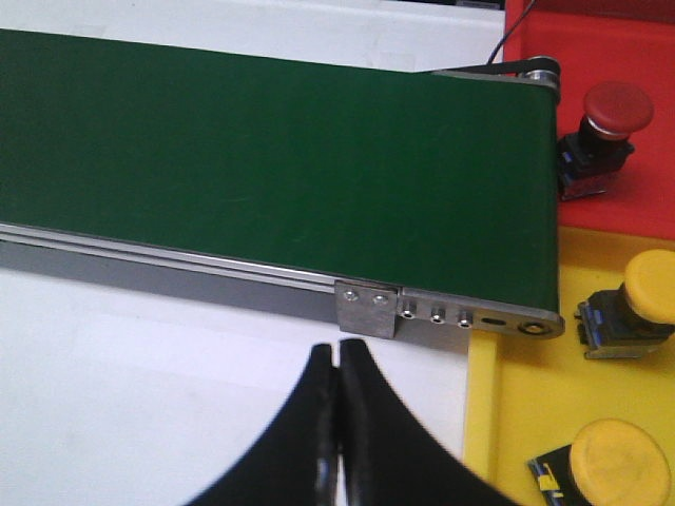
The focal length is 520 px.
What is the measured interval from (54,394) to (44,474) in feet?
0.146

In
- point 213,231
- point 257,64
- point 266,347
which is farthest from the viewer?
point 257,64

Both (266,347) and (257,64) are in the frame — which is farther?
(257,64)

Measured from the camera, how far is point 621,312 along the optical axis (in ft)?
0.889

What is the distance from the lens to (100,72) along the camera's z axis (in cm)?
34.6

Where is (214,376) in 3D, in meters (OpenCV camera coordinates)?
(-0.072, 0.082, 0.314)

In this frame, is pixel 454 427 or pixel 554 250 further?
pixel 454 427

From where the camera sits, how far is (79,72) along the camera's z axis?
0.348 m

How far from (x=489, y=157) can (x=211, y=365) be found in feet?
0.676

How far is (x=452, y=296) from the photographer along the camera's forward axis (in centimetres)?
25.8

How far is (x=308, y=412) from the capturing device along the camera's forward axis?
0.083m

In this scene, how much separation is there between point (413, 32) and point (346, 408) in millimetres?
431

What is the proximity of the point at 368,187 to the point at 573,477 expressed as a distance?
0.553 ft

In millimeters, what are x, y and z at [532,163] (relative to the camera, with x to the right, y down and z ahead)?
(112, -44, 296)

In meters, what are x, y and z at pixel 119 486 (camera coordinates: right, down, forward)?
(-0.117, 0.134, 0.286)

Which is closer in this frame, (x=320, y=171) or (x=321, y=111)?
(x=320, y=171)

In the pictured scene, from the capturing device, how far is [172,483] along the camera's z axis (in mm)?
286

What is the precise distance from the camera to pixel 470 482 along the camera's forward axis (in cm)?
6.4

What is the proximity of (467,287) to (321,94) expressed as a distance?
15.4cm

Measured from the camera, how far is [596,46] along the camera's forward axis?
436 mm

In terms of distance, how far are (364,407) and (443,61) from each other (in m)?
0.404

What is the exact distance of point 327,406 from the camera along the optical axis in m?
0.086

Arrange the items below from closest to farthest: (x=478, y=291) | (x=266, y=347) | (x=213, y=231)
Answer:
1. (x=478, y=291)
2. (x=213, y=231)
3. (x=266, y=347)
